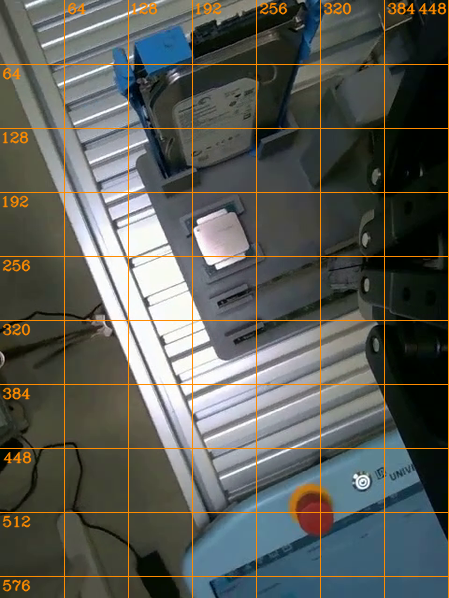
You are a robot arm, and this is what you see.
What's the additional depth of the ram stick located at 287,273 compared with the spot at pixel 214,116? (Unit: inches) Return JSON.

{"result_in": 3.6}

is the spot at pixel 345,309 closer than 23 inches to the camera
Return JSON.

{"result": true}

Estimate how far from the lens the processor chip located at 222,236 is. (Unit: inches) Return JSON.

{"result_in": 12.9}

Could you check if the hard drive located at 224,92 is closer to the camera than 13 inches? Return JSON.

{"result": true}

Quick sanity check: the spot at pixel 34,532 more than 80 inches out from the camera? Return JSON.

{"result": false}

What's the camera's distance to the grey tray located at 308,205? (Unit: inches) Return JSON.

{"result_in": 13.5}

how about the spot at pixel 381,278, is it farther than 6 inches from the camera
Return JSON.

{"result": false}

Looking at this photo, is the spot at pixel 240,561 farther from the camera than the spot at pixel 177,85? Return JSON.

{"result": true}

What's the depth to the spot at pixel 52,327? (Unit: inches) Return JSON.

{"result_in": 45.6}

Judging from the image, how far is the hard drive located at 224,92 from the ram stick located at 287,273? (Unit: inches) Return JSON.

{"result_in": 6.5}

